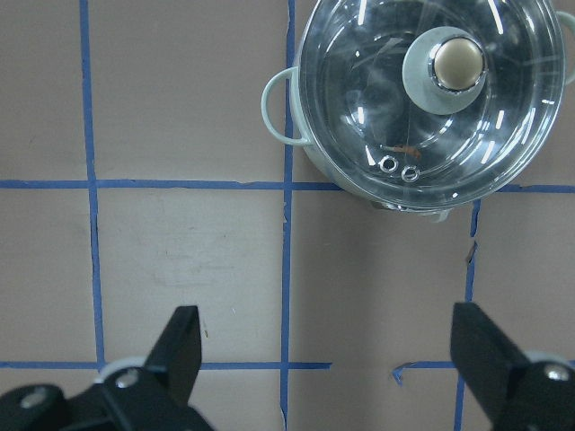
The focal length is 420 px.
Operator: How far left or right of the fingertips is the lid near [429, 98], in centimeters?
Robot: 9.3 right
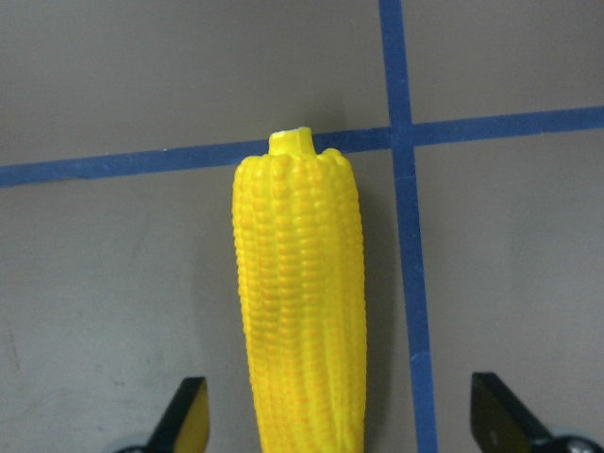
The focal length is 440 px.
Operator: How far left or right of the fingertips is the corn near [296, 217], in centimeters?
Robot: 1.5 left
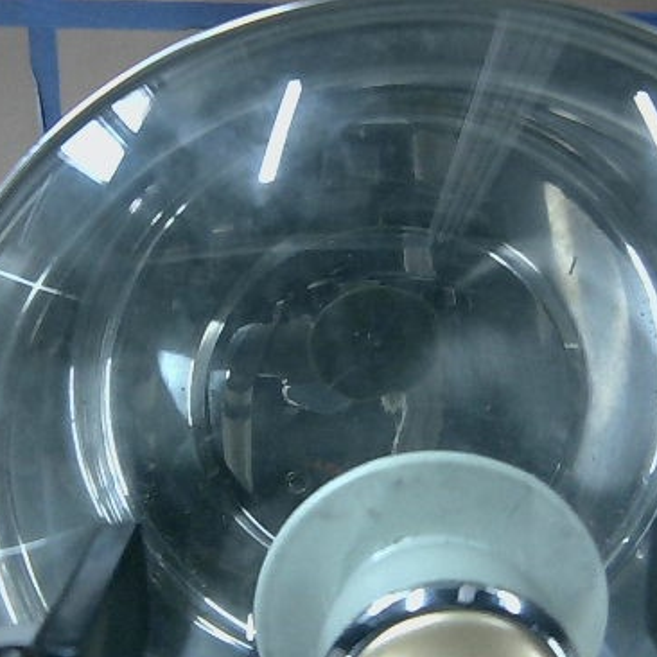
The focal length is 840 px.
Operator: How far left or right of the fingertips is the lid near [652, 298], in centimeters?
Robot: 8.1 right
